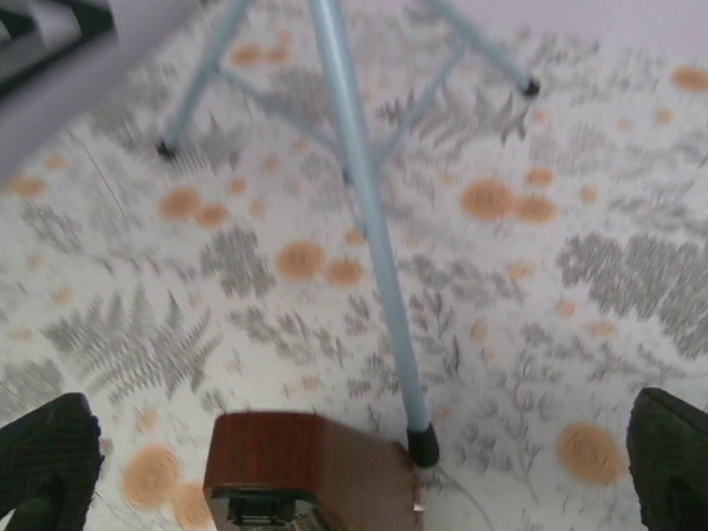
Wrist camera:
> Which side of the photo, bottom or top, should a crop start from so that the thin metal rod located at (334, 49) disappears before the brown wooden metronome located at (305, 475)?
top
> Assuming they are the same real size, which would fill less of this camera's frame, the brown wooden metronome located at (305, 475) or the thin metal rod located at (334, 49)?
the thin metal rod
